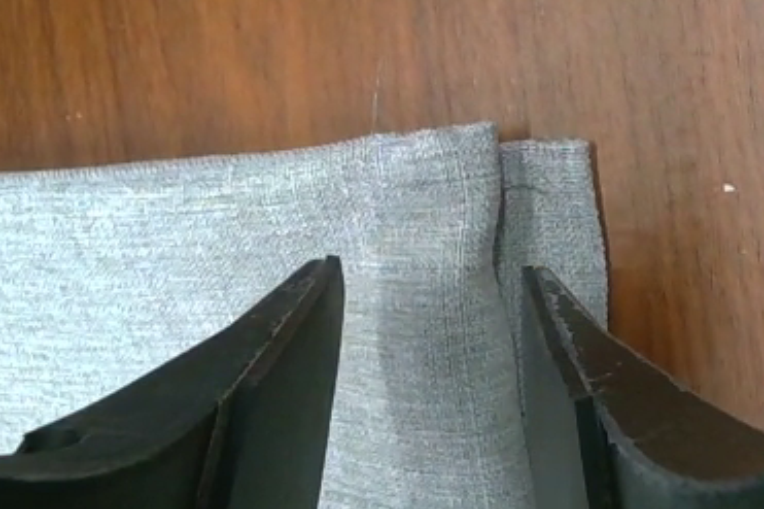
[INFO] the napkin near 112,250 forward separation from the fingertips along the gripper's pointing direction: 2.5 cm.
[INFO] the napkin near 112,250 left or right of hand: Left.
